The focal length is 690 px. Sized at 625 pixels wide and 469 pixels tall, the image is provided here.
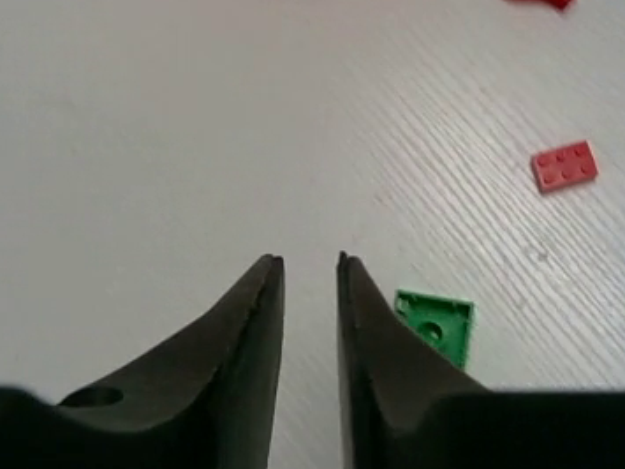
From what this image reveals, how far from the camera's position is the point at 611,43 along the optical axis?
0.30 m

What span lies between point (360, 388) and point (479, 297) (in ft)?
0.73

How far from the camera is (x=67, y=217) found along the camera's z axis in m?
0.35

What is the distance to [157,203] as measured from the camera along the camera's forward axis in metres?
0.34

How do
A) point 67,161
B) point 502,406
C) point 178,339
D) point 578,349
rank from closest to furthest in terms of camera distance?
point 502,406
point 178,339
point 578,349
point 67,161

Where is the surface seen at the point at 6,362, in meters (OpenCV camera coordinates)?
(-0.149, 0.062, 0.344)

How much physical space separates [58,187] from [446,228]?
0.20 metres

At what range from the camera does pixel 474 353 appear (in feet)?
0.95

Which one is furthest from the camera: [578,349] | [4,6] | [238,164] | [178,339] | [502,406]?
[4,6]

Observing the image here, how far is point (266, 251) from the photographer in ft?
1.05

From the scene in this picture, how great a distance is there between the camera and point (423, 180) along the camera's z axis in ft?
1.01

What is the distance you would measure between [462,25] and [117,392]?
0.28 metres

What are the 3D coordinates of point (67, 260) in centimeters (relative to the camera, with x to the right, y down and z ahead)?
(-12.0, 1.2, 34.5)

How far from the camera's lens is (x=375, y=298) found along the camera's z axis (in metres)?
0.12

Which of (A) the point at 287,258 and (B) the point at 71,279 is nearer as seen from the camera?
(A) the point at 287,258

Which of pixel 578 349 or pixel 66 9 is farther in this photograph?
pixel 66 9

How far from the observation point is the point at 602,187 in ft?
0.95

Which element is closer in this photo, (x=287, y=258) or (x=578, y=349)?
(x=578, y=349)

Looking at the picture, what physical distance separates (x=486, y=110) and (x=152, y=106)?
0.17 m

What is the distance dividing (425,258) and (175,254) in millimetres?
118

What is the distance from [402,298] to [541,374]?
0.213 ft

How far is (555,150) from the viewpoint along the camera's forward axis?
0.950ft

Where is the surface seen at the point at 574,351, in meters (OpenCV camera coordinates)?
(0.108, 0.048, 0.282)
